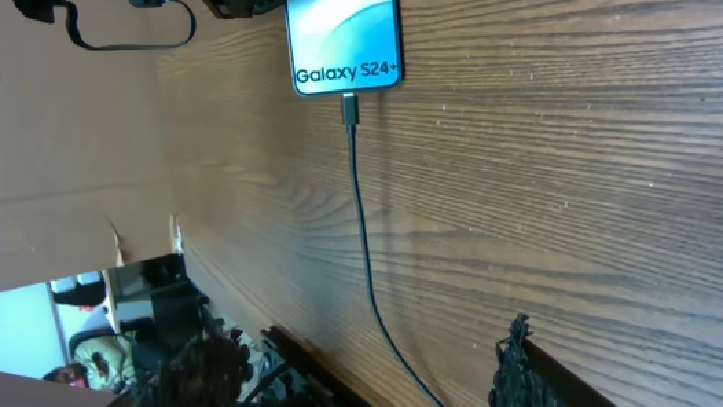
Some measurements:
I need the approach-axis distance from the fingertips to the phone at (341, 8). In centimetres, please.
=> Around 27.3 centimetres
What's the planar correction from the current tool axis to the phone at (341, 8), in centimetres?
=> Left 2.4 centimetres / up 5.9 centimetres
